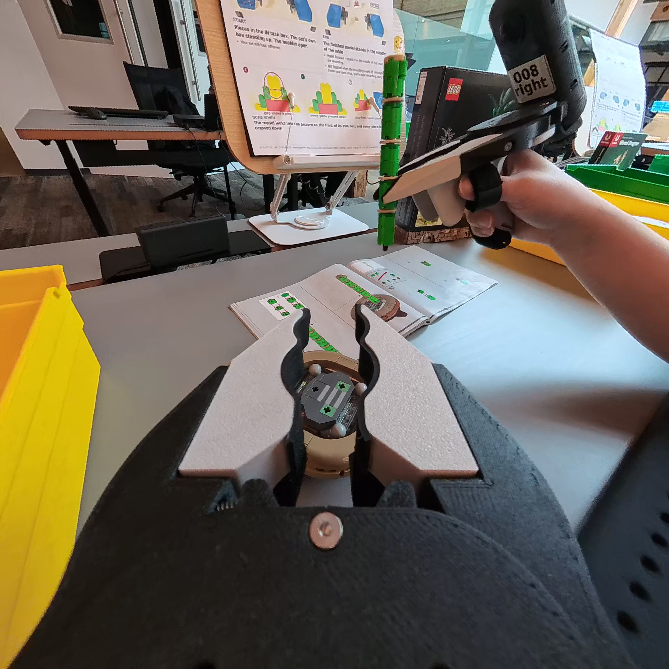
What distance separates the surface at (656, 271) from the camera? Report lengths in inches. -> 10 in.
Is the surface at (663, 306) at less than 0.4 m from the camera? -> Yes.
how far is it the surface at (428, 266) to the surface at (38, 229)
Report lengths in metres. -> Roughly 2.95 m.
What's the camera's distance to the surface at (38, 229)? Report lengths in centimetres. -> Approximately 210 cm.
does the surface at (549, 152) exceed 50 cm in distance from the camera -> No.
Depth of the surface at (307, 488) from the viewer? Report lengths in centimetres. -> That's 21 cm.
